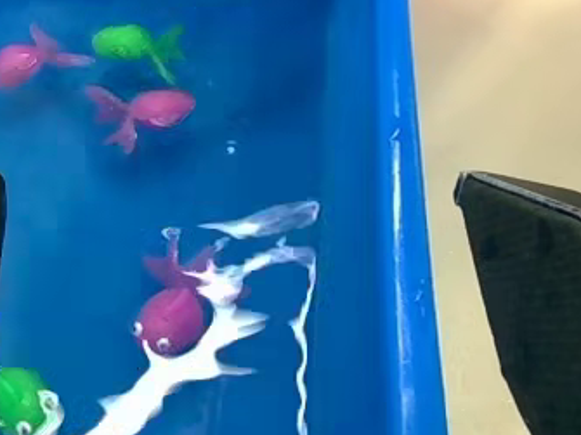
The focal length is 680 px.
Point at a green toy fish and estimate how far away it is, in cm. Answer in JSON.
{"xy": [129, 42], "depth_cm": 25.7}
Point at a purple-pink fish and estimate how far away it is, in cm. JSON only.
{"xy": [155, 108], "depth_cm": 23.9}
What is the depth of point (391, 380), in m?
0.13
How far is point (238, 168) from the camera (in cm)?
23.2
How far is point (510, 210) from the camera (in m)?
0.08
